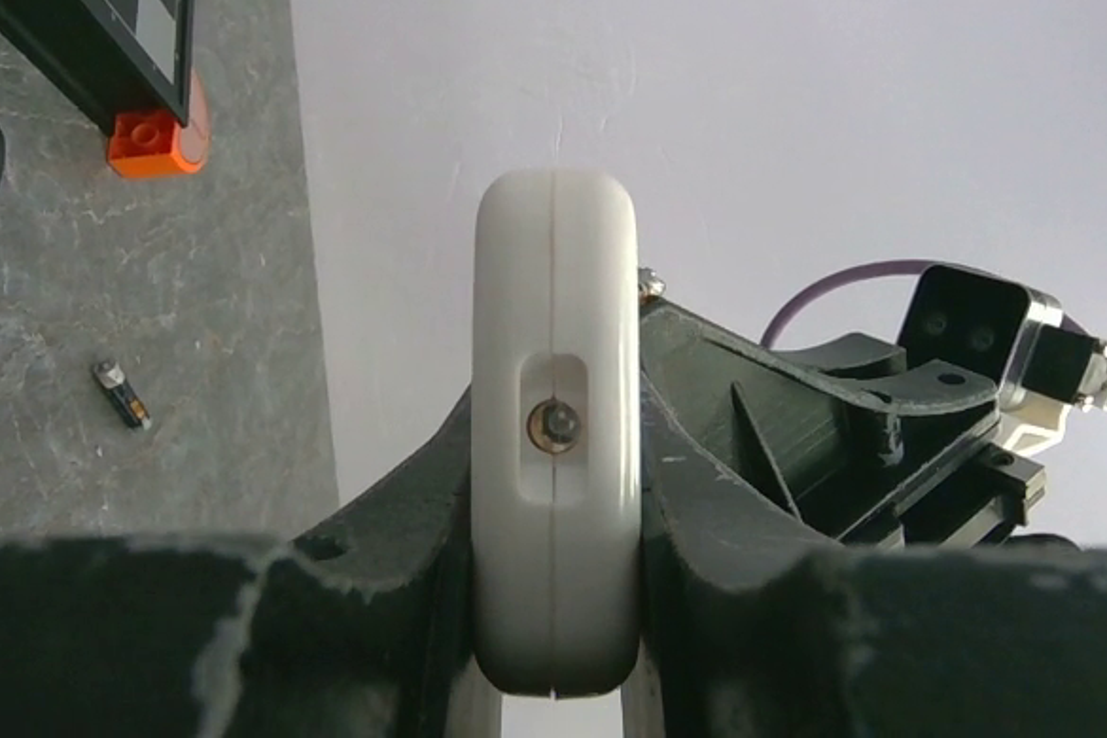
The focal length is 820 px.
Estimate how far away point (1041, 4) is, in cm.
84.1
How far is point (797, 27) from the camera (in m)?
0.83
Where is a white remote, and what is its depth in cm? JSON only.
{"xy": [557, 322], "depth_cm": 8.5}
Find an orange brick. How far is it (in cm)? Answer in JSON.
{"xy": [158, 140], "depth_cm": 39.4}
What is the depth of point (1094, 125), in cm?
83.2
